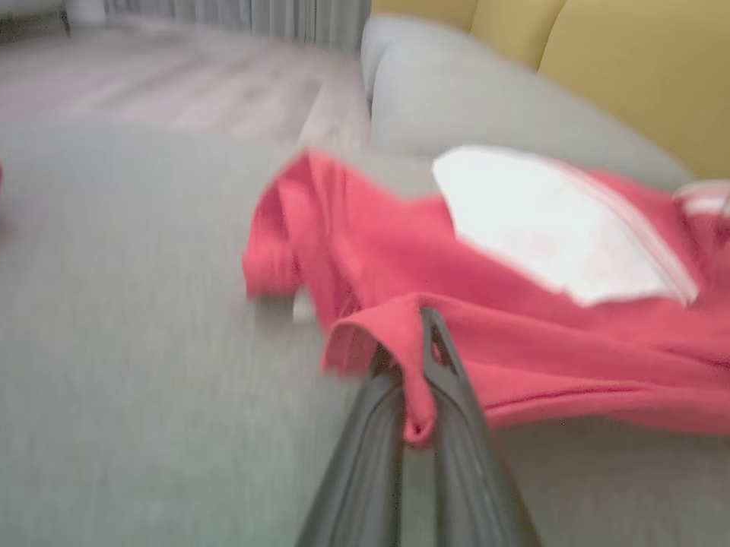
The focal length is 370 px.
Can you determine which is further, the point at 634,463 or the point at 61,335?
the point at 61,335

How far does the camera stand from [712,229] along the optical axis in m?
0.195

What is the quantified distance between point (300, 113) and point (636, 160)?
1383mm

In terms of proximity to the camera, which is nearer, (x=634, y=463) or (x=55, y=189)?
(x=634, y=463)

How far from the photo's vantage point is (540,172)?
23.0 centimetres

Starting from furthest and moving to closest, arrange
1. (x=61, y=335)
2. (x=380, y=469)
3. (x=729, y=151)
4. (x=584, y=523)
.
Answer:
(x=729, y=151), (x=61, y=335), (x=584, y=523), (x=380, y=469)

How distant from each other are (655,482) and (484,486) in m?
0.117

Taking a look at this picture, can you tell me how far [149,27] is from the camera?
8.868 ft

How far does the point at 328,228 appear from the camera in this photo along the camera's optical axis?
0.543 feet

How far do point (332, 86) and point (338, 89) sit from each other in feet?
0.116

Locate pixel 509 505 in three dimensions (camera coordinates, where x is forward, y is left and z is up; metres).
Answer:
(0.052, -0.022, -0.035)

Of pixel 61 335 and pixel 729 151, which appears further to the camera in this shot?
pixel 729 151

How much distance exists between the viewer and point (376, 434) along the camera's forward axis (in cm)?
6.8

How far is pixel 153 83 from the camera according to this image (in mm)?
1718

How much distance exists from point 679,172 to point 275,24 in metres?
3.389

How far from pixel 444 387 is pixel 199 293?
0.133 m

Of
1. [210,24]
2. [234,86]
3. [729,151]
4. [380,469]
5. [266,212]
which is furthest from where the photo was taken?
[210,24]

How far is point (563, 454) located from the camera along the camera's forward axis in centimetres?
12.7

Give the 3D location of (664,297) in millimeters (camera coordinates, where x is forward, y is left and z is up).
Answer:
(180, -161, -13)

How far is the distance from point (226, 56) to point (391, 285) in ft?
8.675

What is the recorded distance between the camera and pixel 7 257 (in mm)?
185

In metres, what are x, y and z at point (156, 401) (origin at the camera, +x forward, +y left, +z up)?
(0.133, 0.071, -0.044)

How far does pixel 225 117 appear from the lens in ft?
4.903
